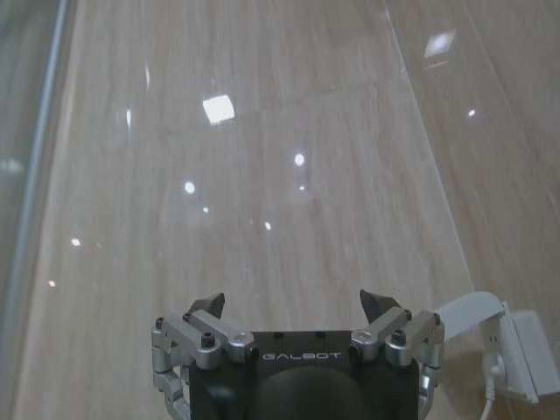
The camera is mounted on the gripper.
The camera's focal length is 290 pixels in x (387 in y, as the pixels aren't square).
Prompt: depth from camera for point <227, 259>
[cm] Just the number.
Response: 63.5

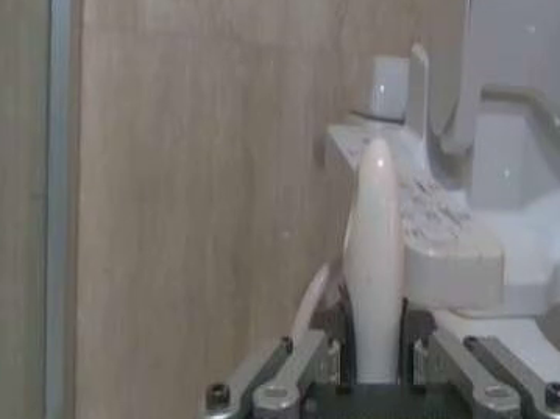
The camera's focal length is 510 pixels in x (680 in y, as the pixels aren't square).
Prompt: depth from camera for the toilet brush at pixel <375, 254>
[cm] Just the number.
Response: 17.6

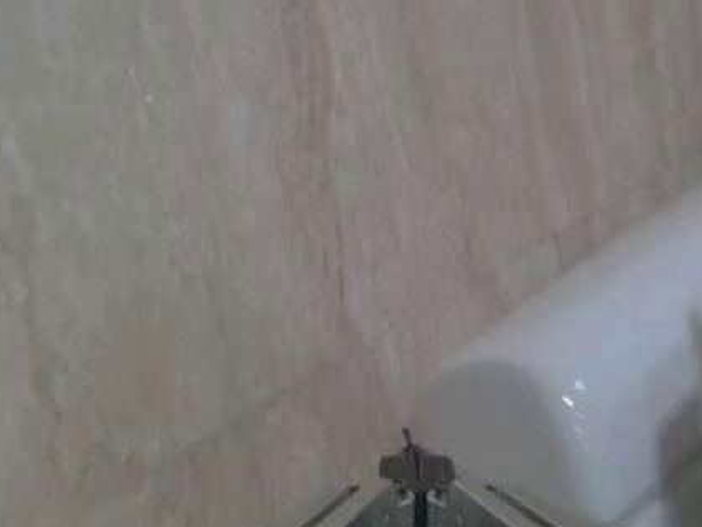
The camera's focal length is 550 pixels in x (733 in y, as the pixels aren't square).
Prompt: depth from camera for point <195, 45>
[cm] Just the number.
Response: 36.8

